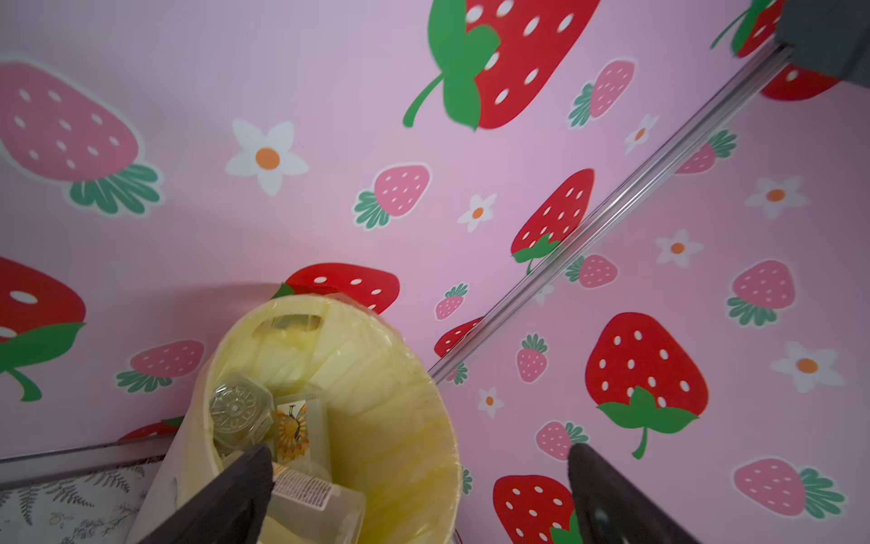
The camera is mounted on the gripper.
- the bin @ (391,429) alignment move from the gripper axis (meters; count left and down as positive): [0.039, 0.261]
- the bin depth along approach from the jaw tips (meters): 0.228
